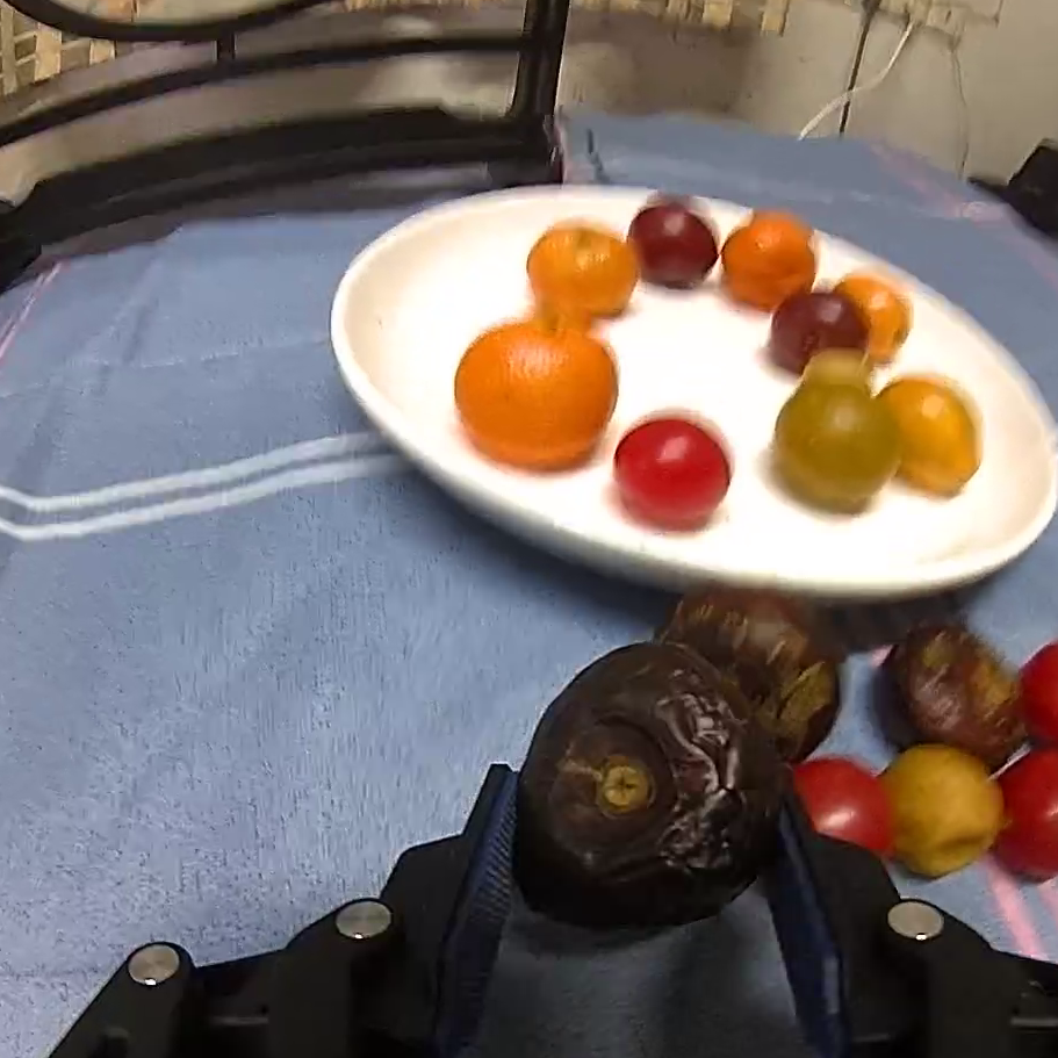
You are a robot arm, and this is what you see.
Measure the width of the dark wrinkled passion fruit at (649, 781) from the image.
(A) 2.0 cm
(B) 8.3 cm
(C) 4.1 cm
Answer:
(C)
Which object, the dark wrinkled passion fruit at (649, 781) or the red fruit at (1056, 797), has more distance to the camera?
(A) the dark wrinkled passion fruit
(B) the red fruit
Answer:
(B)
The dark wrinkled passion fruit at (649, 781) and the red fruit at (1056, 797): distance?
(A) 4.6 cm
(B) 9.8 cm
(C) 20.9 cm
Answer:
(B)
